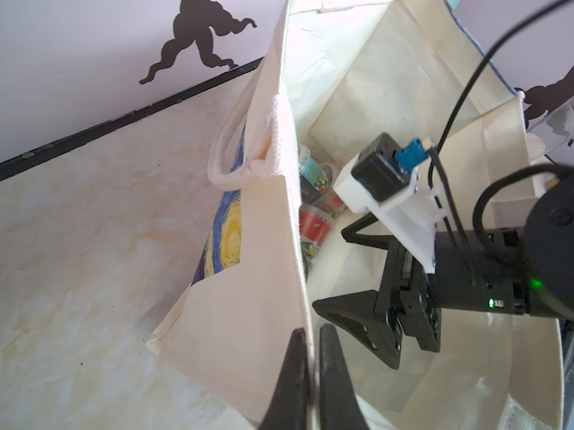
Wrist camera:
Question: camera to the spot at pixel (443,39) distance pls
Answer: about 221 millimetres

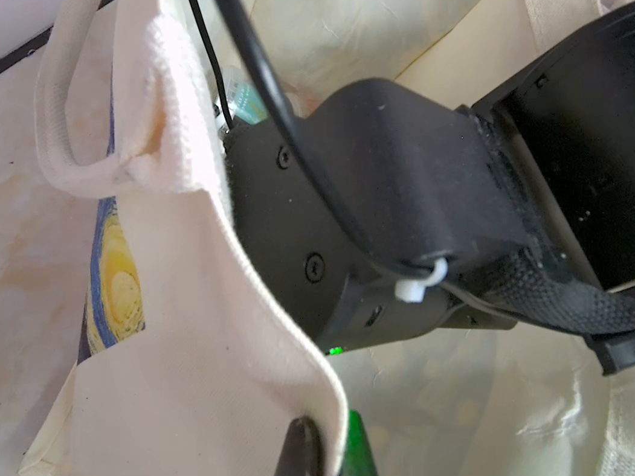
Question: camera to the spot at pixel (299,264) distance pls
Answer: about 101 millimetres

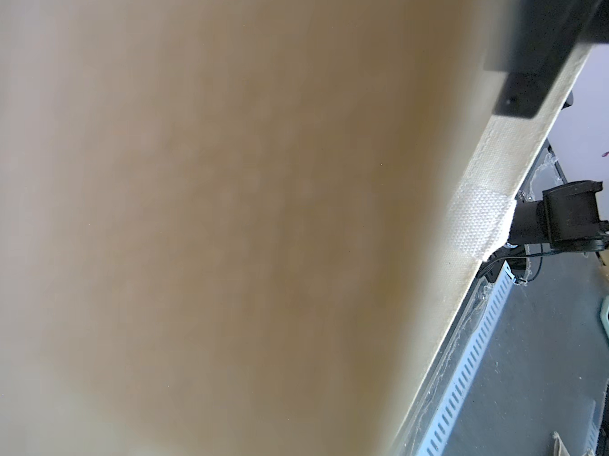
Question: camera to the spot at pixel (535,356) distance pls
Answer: about 560 millimetres

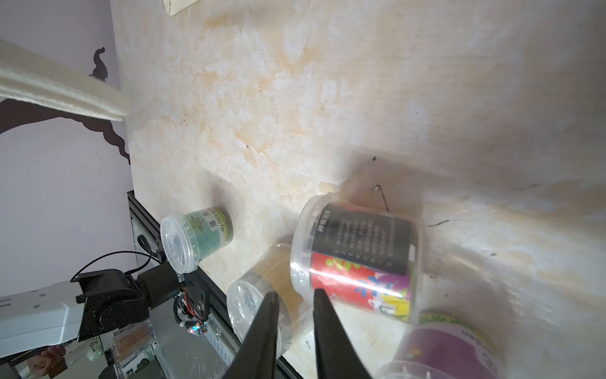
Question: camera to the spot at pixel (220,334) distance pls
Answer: about 361 millimetres

